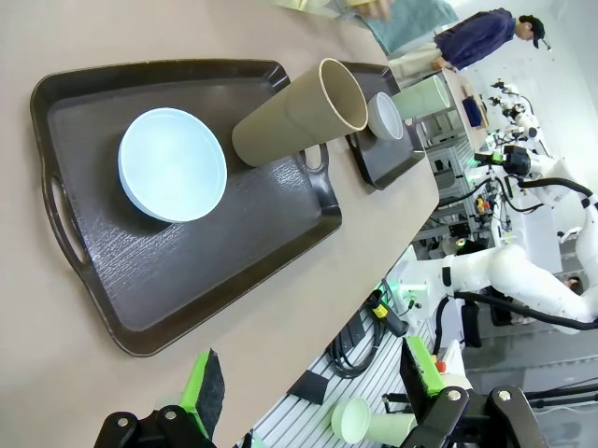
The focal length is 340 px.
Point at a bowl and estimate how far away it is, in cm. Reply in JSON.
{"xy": [171, 158], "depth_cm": 33.7}
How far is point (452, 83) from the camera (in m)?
2.038
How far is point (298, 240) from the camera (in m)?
0.482
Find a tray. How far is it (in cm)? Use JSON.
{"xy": [156, 277], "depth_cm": 32.2}
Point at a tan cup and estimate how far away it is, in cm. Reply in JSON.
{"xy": [320, 107], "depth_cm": 32.2}
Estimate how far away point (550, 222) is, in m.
2.008
